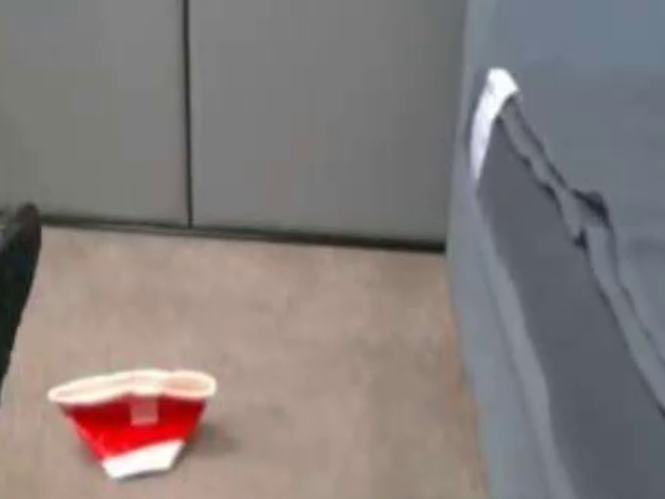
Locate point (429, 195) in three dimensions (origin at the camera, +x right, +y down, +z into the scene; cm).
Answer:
(15.6, -6.8, 118.9)

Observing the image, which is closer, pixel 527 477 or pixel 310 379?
pixel 527 477

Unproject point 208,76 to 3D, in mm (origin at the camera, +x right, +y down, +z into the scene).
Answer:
(-196, -205, 1119)

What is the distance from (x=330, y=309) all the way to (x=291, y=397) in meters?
0.179

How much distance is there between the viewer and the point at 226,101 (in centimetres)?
113.4

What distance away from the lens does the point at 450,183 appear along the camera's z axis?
3.861 feet

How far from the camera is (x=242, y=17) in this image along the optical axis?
1.084 metres

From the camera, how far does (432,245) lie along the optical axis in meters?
1.225

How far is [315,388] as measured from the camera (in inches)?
36.10

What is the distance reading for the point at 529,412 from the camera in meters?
0.505

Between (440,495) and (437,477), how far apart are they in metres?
0.022

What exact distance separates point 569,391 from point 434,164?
0.739 m

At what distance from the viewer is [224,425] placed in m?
0.847

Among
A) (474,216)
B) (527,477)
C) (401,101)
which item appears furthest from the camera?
(401,101)

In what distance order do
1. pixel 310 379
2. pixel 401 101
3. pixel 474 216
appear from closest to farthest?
pixel 474 216
pixel 310 379
pixel 401 101

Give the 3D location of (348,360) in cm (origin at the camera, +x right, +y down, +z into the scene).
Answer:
(1.9, 10.9, 97.3)

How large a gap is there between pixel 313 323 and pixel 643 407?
677 mm

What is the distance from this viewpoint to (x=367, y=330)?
1027 millimetres

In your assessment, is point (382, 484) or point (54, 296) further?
point (54, 296)

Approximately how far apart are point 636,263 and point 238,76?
0.799 metres

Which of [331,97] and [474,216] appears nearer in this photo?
[474,216]

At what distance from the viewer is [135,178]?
118.4cm

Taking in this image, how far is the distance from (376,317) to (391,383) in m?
0.128
